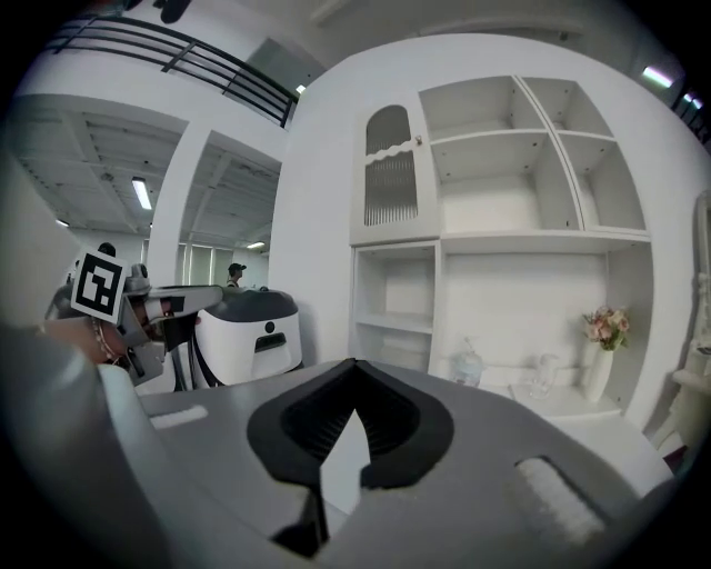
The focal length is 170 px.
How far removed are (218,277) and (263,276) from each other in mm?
1736

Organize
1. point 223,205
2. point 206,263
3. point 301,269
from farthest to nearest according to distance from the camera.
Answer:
1. point 206,263
2. point 223,205
3. point 301,269

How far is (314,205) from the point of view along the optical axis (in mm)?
1059

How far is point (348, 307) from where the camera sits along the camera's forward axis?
0.870m

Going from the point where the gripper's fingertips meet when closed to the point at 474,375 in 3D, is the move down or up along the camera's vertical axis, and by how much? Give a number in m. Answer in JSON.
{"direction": "down", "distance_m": 0.241}

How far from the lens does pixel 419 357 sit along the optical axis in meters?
0.639

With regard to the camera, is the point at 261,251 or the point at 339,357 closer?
the point at 339,357

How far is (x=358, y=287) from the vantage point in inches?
22.43

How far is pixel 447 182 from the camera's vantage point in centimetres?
59.6

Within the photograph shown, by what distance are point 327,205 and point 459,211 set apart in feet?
2.440

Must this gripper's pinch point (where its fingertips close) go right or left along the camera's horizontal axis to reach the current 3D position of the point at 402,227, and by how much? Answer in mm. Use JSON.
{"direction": "right", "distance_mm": 142}

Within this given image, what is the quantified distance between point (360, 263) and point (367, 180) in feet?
0.962

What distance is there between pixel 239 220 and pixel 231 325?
12.873 feet

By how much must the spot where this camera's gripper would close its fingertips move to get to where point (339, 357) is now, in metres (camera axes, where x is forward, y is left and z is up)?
(0.792, 0.084, -0.387)

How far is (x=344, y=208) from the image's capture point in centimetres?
90.3

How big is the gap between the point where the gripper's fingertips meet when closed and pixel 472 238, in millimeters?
444

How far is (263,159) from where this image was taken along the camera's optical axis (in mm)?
1328

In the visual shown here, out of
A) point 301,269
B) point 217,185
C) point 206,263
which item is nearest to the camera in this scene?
point 301,269

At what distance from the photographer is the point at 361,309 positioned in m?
0.588

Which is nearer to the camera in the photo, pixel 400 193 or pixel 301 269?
pixel 400 193

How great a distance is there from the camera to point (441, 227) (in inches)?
16.50

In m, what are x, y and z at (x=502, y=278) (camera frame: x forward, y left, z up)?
(0.493, -0.533, 0.005)

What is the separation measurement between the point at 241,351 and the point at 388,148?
3.129ft

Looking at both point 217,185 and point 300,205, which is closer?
point 300,205

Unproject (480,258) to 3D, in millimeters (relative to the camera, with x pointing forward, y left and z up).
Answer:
(539, -467, 80)

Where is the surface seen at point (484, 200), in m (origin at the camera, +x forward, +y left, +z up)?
(0.516, -0.498, 0.305)

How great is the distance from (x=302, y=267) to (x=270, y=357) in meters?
0.610
